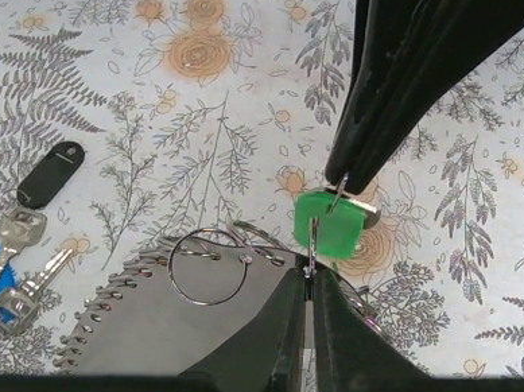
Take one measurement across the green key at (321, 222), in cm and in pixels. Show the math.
Actual size ≈ 2.1 cm
Opposite edges: (294, 213), (359, 235)
Size in the image = √((359 - 294)² + (235 - 213)²) = 69 px
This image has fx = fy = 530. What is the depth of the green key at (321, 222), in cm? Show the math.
Distance = focal length × actual size / size in the image = 530 × 2.1 / 69 = 16.1 cm
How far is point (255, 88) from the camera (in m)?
0.34
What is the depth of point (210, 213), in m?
0.30
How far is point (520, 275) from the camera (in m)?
0.29
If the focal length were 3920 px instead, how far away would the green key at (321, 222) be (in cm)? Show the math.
Distance = focal length × actual size / size in the image = 3920 × 2.1 / 69 = 119.3 cm
